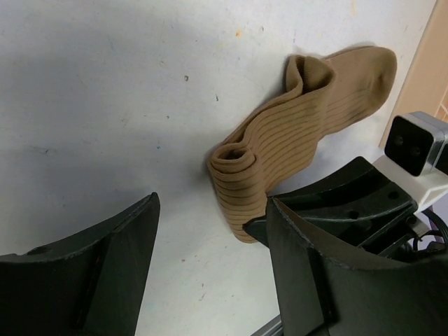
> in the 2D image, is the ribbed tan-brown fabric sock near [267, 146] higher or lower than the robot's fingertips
Higher
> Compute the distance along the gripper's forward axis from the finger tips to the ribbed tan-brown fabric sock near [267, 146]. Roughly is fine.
6 cm
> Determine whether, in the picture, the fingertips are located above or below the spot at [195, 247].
Above
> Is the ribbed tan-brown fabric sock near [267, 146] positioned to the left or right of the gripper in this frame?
Right
